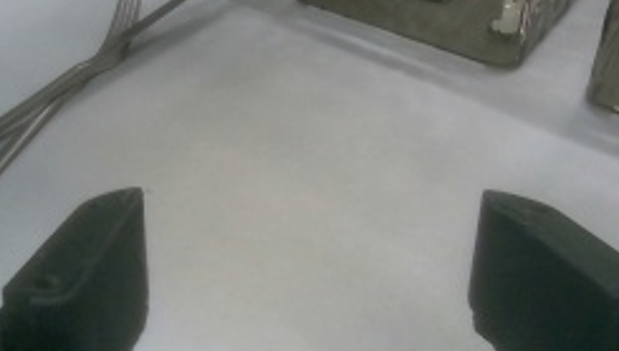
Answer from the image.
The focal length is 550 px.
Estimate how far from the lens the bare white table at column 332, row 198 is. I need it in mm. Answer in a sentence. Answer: The z-distance from the camera to the bare white table at column 332, row 198 is 256mm.
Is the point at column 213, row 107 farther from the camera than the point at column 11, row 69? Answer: no
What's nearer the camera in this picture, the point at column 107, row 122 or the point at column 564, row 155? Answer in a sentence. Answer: Of the point at column 107, row 122 and the point at column 564, row 155, the lower depth value goes to the point at column 564, row 155.
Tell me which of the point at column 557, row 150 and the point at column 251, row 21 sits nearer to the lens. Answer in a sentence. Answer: The point at column 557, row 150 and the point at column 251, row 21 differ in depth, and the closer of them is the point at column 557, row 150.
